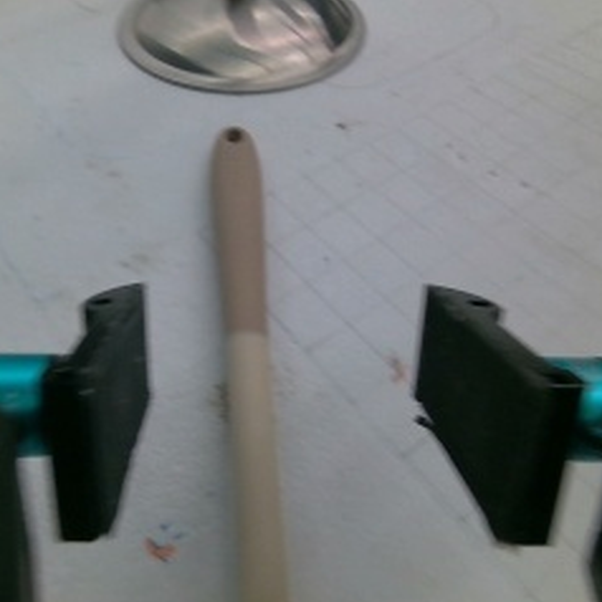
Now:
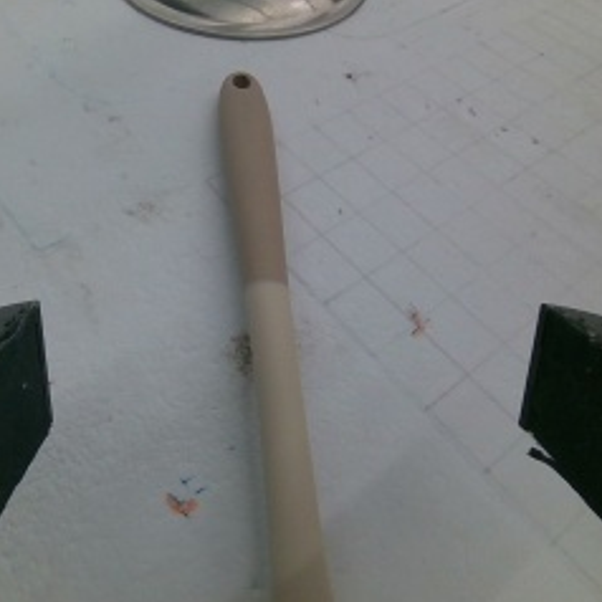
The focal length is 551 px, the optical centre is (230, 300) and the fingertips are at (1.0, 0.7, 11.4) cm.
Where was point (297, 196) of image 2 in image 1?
[285, 245]
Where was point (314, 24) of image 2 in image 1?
[310, 75]
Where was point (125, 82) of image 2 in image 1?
[126, 138]
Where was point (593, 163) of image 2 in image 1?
[582, 204]
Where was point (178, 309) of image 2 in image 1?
[165, 358]
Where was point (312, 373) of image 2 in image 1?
[291, 420]
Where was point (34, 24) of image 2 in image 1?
[45, 86]
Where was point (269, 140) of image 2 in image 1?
[257, 193]
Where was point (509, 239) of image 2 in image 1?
[494, 283]
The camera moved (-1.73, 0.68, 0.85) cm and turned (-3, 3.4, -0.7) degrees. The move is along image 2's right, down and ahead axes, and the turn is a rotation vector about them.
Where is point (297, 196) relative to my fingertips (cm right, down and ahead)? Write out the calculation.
Same point in image 1: (285, 245)
Lens distortion: small
With the camera's turn undone = (285, 245) rotated by (3, -3.4, 0.7) degrees = (253, 216)
Shift in x = 253 − 297 = -44 px
Pixels from centre = 253 − 230 = 23 px
Depth = (focal length × move right − pixels from centre × move ahead) ÷ shift = (551 × (-1.73) − 23 × 0.85) ÷ (-44) = (-953.23 − 19.55) ÷ (-44) = -972.78 ÷ (-44) = 22.1 cm
Right of the camera = (x − centre x) × depth ÷ focal length = (297 − 230) × 22.1 ÷ 551 = 2.7 cm
Down from the camera = (y − centre y) × depth ÷ focal length = (196 − 300) × 22.1 ÷ 551 = -4.2 cm
Offset = (right, down, depth) − fingertips = (2.7, -4.2, 22.1) − (1.0, 0.7, 11.4) = (1.7, -4.9, 10.7) cm
Is that point where the fingertips would close? no
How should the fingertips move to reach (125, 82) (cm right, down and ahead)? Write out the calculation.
Same point in image 1: (126, 138)
Lens distortion: small
With the camera's turn undone = (126, 138) rotated by (3, -3.4, 0.7) degrees = (92, 102)
Shift in x = 92 − 125 = -33 px
Pixels from centre = 92 − 230 = -138 px
Depth = (focal length × move right − pixels from centre × move ahead) ÷ shift = (551 × (-1.73) − (-138) × 0.85) ÷ (-33) = (-953.23 − (-117.3)) ÷ (-33) = -835.93 ÷ (-33) = 25.3 cm
Right of the camera = (x − centre x) × depth ÷ focal length = (125 − 230) × 25.3 ÷ 551 = -4.8 cm
Down from the camera = (y − centre y) × depth ÷ focal length = (82 − 300) × 25.3 ÷ 551 = -10.0 cm
Offset = (right, down, depth) − fingertips = (-4.8, -10.0, 25.3) − (1.0, 0.7, 11.4) = (-5.8, -10.7, 13.9) cm
Is that point where the fingertips would close? no
